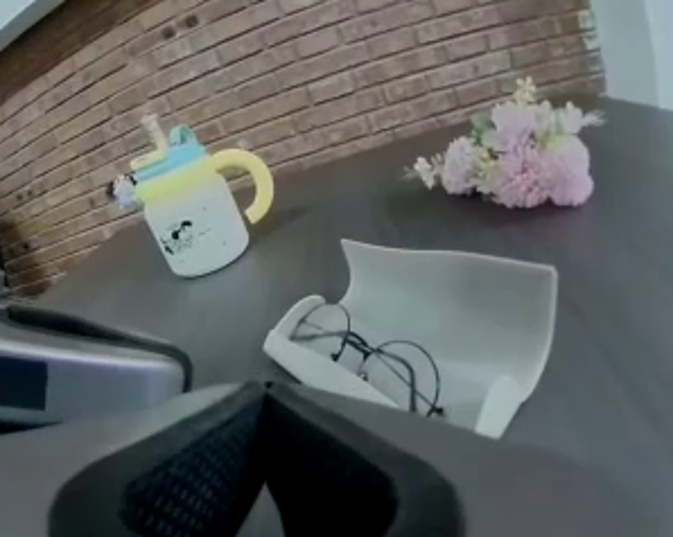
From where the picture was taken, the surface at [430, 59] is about 76.6 centimetres away.
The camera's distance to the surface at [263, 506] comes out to 16.4 centimetres.
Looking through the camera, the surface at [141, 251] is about 58.1 centimetres away.
